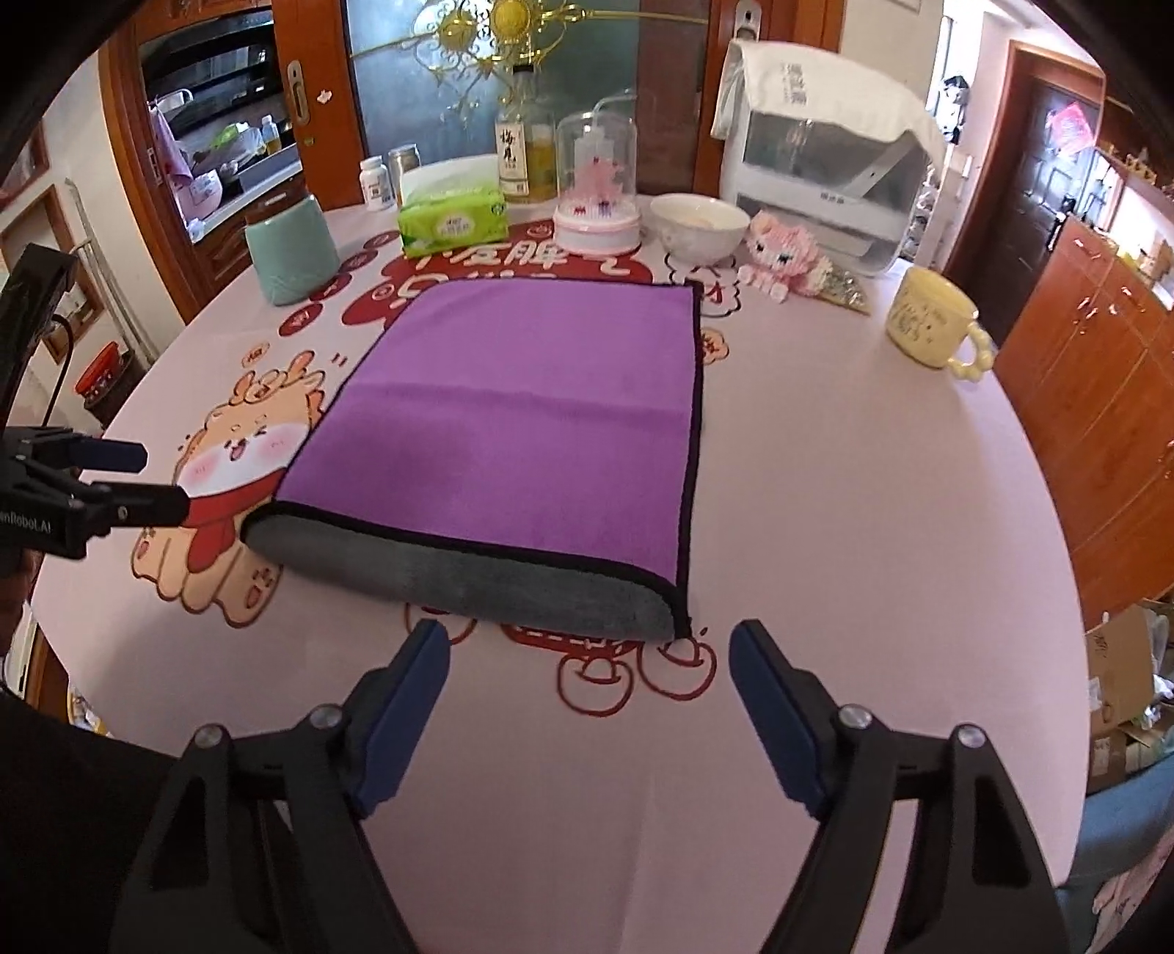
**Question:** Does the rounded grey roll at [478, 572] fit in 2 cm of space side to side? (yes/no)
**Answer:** No.

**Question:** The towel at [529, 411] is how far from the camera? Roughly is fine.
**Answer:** 32 cm.

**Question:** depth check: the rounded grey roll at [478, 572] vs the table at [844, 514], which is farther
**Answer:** The table.

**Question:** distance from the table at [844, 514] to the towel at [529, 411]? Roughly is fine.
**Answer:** 24 cm.

